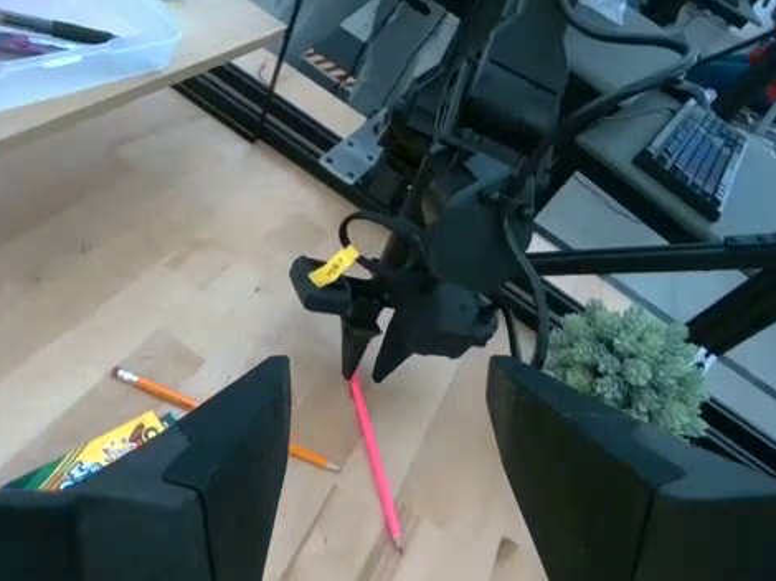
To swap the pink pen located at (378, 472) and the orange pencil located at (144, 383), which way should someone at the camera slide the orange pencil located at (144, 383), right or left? Right.
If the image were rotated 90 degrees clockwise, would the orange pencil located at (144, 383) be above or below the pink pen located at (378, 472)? Above.
